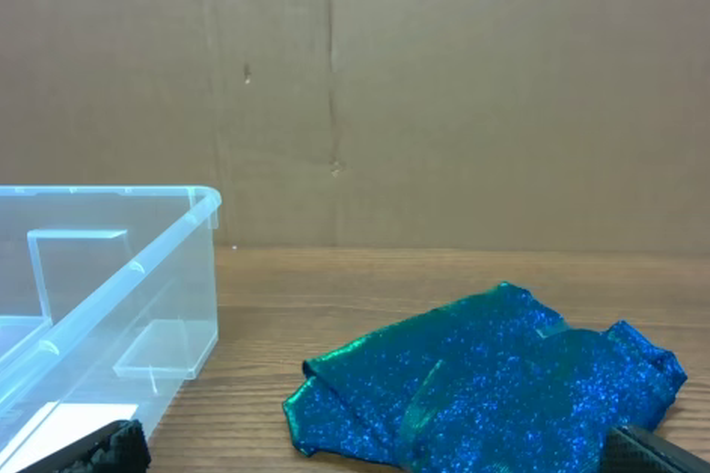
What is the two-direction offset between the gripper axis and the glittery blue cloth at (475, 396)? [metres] It's 0.070 metres right and 0.151 metres down in the gripper's frame.
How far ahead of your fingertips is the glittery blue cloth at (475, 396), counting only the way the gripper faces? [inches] Roughly 7.9 inches ahead of the tips.
